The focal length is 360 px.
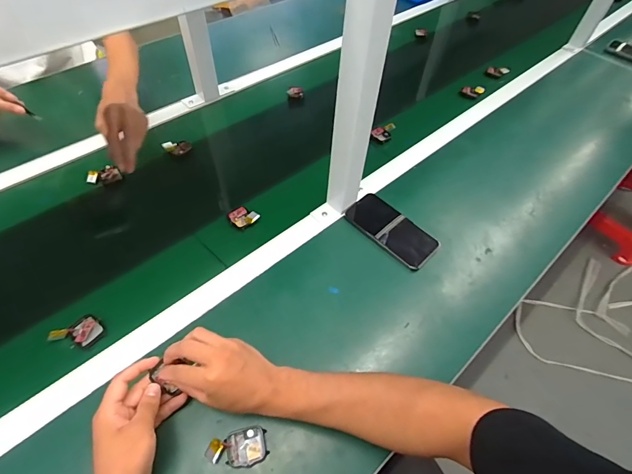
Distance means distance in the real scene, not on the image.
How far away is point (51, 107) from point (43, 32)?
2.802 feet

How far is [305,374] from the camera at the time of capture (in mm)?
430

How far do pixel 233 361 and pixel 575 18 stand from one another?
3.955 ft

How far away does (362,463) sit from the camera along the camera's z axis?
0.415 m

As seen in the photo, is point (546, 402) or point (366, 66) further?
point (546, 402)

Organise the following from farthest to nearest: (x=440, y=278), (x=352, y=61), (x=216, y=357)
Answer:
(x=440, y=278)
(x=352, y=61)
(x=216, y=357)

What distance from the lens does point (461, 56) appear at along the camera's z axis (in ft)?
4.583

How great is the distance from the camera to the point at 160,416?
42.6 cm

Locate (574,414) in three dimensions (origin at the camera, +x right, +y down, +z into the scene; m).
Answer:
(0.789, 0.544, 1.104)

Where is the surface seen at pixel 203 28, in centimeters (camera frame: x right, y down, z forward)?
(-21.8, -40.4, 69.7)

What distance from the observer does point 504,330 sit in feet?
3.910

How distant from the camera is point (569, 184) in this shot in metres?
0.695

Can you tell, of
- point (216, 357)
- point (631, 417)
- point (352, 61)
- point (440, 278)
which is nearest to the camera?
point (216, 357)

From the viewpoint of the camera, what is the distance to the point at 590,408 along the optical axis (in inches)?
43.50

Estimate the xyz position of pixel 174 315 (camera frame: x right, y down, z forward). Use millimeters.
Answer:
(-205, 114, 524)

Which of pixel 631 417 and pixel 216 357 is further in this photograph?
pixel 631 417

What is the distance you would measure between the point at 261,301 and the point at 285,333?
0.191 feet

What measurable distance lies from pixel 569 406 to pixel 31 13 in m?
1.470

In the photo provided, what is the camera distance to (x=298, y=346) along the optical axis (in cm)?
49.9

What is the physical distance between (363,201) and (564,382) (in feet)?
3.211

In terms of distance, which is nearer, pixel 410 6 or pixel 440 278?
pixel 440 278

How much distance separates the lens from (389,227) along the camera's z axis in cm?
59.8

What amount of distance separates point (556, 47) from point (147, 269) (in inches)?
45.51
